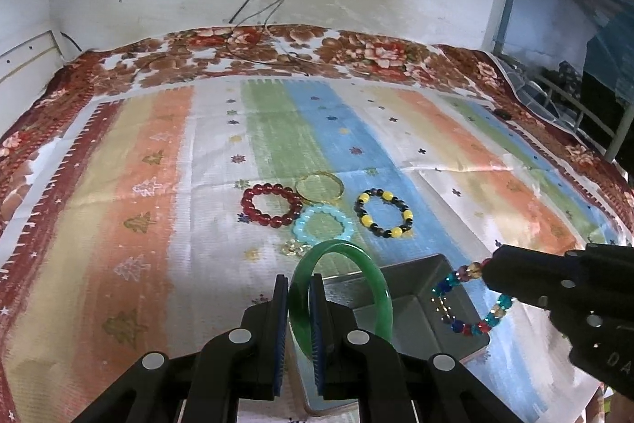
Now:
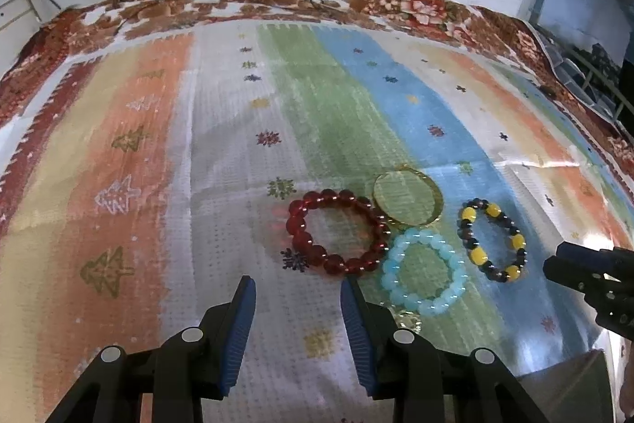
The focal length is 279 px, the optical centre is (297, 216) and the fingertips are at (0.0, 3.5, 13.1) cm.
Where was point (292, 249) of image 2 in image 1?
[243, 213]
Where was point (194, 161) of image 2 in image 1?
[193, 171]
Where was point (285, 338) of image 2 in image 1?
[233, 252]
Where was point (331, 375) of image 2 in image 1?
[256, 269]
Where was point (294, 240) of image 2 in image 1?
[244, 208]
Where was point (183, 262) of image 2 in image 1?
[184, 218]
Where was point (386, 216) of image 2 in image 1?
[302, 197]
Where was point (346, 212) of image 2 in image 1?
[278, 196]
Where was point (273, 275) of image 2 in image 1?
[232, 224]
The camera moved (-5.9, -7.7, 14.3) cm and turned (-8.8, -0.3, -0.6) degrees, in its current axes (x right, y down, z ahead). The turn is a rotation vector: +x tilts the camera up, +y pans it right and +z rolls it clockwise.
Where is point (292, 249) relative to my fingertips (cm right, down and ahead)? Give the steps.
In image 1: (243, 213)
Lens distortion: small
Corrected for the turn = (243, 213) rotated by (8.8, 0.3, 0.6) degrees = (244, 169)
Parallax in y = 169 − 249 = -80 px
Pixels from centre = 169 − 216 = -47 px
Depth = (focal length × move down − pixels from centre × move ahead) ÷ parallax = (279 × (-7.7) − (-47) × 14.3) ÷ (-80) = (-2148.3 − (-672.1)) ÷ (-80) = -1476.2 ÷ (-80) = 18.5 cm
Right of the camera = (x − centre x) × depth ÷ focal length = (292 − 297) × 18.5 ÷ 279 = -0.3 cm
Down from the camera = (y − centre y) × depth ÷ focal length = (249 − 216) × 18.5 ÷ 279 = 2.2 cm
From the fingertips = (right, down, depth) − fingertips = (-0.3, 2.2, 18.5) − (0.0, 3.5, 13.1) = (-0.3, -1.3, 5.4) cm
Between the fingers? no
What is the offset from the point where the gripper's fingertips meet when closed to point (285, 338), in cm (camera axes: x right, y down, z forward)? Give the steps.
In image 1: (233, 252)
Lens distortion: small
Corrected for the turn = (233, 252) rotated by (8.8, 0.3, 0.6) degrees = (235, 208)
Parallax in y = 208 − 338 = -130 px
Pixels from centre = 208 − 216 = -8 px
Depth = (focal length × move down − pixels from centre × move ahead) ÷ parallax = (279 × (-7.7) − (-8) × 14.3) ÷ (-130) = (-2148.3 − (-114.4)) ÷ (-130) = -2033.9 ÷ (-130) = 15.6 cm
Right of the camera ≈ -0.7 cm
Down from the camera ≈ 7.4 cm
From the fingertips = (right, down, depth) − fingertips = (-0.7, 7.4, 15.6) − (0.0, 3.5, 13.1) = (-0.7, 3.9, 2.5) cm
Between the fingers? no
